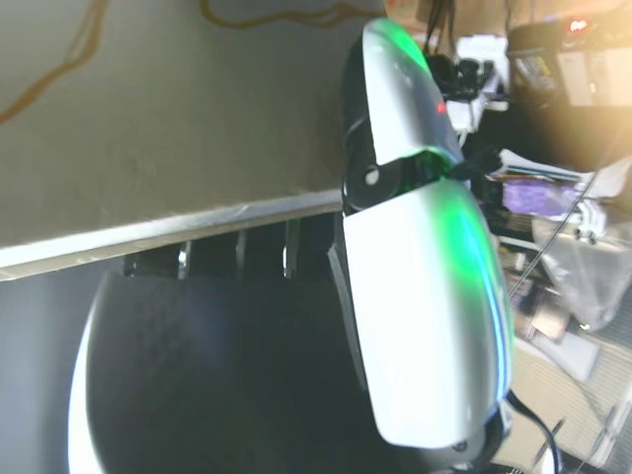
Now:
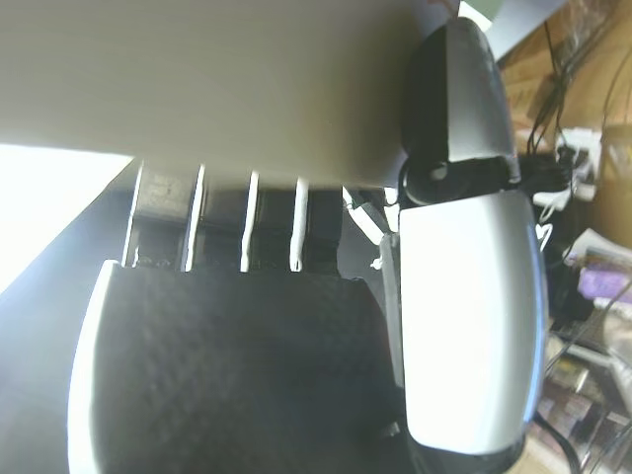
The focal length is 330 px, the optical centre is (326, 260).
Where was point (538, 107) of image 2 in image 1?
[428, 5]
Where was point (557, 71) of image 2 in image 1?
out of view
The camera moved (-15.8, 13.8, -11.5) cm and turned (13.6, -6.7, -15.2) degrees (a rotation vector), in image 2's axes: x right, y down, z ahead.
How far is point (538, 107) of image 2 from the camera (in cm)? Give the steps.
Match in image 1: (428, 5)
Lens distortion: too large to triangulate
Depth by eye ~ 93.0 cm
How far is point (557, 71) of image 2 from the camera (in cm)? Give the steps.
Match in image 1: out of view, so can't triangulate
Depth by eye ~ 90.2 cm
